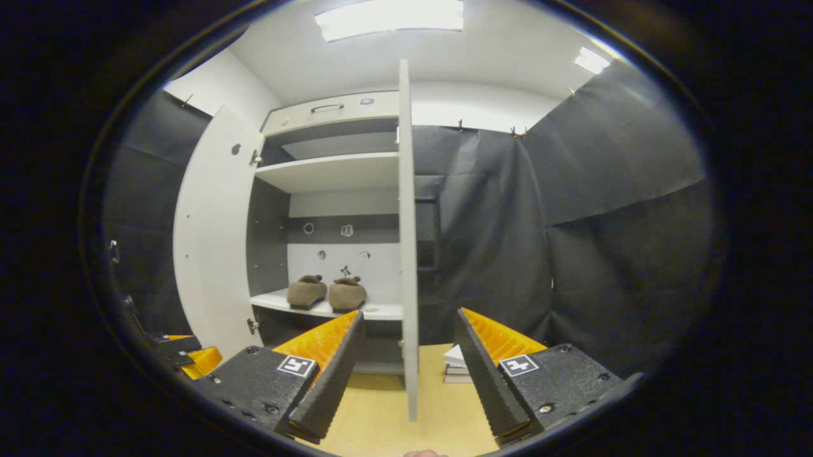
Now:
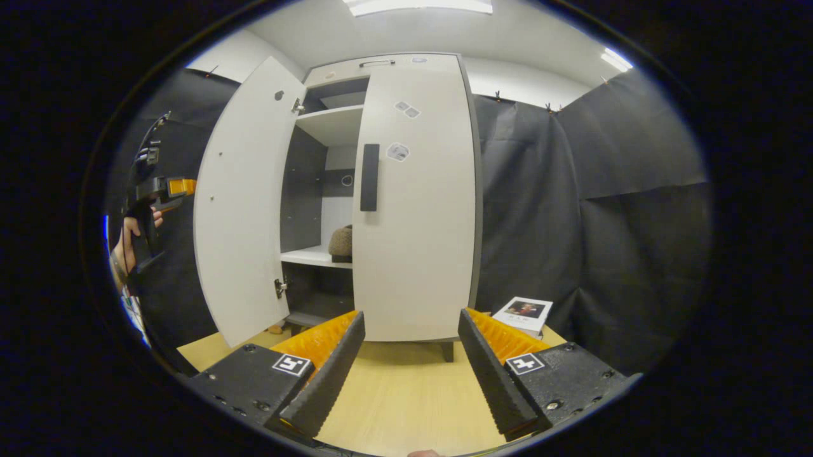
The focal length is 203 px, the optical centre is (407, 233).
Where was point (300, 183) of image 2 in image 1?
[265, 232]
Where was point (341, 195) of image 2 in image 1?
[304, 242]
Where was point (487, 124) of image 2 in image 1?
[448, 158]
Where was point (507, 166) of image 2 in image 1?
[468, 200]
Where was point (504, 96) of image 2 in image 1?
[467, 125]
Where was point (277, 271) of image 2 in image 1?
[248, 312]
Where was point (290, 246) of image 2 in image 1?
[258, 290]
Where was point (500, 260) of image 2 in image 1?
[465, 294]
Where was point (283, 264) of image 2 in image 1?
[253, 306]
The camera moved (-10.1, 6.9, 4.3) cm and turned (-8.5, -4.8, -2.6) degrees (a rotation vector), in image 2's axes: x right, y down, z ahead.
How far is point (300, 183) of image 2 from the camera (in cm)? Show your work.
In image 1: (265, 232)
Lens distortion: too large to triangulate
Depth by eye ≈ 56.6 cm
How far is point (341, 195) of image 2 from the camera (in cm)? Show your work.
In image 1: (304, 242)
Lens distortion: too large to triangulate
Depth by eye ≈ 72.2 cm
